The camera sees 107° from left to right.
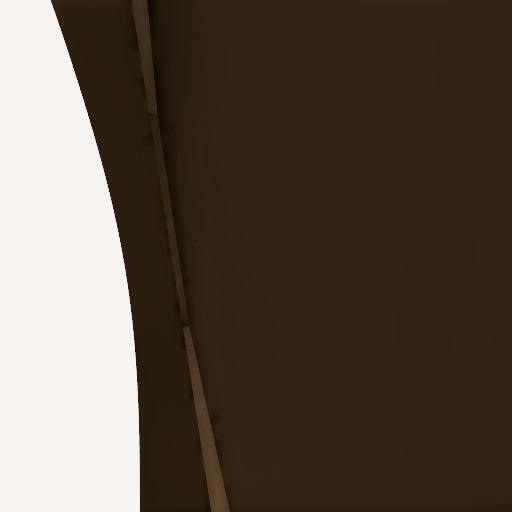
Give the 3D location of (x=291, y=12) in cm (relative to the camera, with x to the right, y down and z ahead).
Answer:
(1.9, -13.0, 9.9)

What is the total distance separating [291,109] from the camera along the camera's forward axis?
0.361 ft

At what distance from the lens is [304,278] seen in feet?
0.399

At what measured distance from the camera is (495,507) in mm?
55

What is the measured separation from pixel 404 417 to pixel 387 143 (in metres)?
0.108

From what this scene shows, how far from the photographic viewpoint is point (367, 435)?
0.094 metres

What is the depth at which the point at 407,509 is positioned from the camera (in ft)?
0.263

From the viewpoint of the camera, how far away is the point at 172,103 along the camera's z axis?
25.37 inches

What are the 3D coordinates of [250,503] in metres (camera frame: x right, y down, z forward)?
(-0.012, 0.529, 0.397)

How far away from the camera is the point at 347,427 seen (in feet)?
0.346

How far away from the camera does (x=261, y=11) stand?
0.123 metres

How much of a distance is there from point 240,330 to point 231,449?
52.6cm

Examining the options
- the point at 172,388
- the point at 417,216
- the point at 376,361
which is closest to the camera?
the point at 172,388

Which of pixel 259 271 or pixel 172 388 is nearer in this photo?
pixel 172 388

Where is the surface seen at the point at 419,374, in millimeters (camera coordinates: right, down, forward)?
(60, 44, 68)

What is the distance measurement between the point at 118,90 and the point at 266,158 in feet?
0.418

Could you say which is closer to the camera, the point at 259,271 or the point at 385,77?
the point at 385,77

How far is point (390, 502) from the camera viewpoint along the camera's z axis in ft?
0.286

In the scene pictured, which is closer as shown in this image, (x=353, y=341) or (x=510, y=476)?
(x=510, y=476)

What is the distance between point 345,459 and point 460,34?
0.623 ft

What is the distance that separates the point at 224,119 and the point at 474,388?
27.0 centimetres

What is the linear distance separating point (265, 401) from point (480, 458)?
8.19 inches

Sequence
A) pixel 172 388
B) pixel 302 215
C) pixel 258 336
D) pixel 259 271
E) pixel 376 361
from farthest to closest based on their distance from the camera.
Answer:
pixel 258 336 → pixel 259 271 → pixel 302 215 → pixel 376 361 → pixel 172 388
